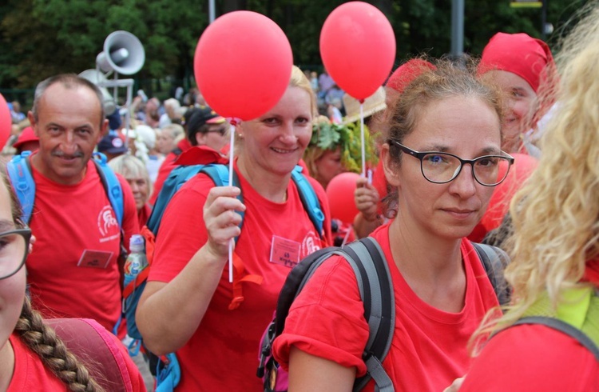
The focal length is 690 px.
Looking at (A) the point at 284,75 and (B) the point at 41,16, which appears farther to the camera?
(B) the point at 41,16

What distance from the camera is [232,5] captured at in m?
23.8

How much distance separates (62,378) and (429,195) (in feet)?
3.65

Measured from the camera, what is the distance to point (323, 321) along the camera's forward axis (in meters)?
1.83

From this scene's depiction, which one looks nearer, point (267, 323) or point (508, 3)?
point (267, 323)

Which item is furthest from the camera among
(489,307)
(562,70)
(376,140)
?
(376,140)

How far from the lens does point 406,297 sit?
1.95 meters

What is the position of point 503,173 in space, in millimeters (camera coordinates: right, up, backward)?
(676, 75, -2281)

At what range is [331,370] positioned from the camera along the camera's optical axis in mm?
1806

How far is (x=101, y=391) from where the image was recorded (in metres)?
1.75

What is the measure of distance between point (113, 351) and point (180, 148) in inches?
214

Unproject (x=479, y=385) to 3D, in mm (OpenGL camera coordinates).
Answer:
(297, -312, -1136)

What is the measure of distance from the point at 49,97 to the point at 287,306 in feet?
9.23

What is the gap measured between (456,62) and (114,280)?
9.11 feet

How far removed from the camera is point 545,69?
1597mm

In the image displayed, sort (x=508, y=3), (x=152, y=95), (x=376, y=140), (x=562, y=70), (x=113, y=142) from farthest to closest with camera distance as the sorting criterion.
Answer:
(x=152, y=95) > (x=508, y=3) > (x=113, y=142) > (x=376, y=140) > (x=562, y=70)

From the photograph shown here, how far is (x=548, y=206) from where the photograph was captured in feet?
3.89

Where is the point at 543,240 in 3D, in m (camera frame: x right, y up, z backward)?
(0.42, -0.08, -1.18)

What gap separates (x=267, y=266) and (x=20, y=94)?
3140cm

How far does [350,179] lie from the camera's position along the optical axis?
15.2 ft

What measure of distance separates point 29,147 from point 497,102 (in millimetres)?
4576

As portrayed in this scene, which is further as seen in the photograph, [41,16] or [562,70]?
[41,16]

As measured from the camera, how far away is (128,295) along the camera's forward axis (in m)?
3.46
